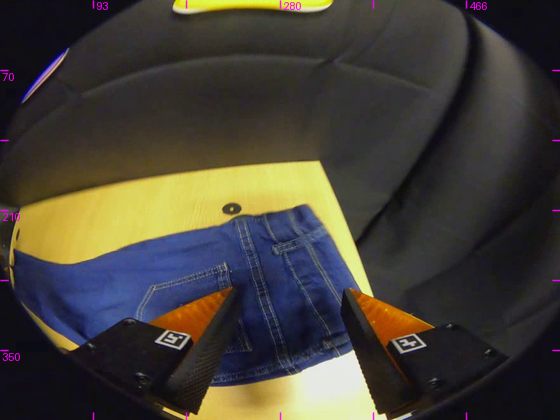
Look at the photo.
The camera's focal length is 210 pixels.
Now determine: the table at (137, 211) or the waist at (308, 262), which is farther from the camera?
table
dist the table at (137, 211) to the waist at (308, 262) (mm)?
295
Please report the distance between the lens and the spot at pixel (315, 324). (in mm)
155
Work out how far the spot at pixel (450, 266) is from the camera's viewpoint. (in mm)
354
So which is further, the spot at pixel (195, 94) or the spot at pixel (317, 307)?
spot at pixel (195, 94)
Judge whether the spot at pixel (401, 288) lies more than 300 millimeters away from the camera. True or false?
True.
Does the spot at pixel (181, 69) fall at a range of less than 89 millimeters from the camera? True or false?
False.
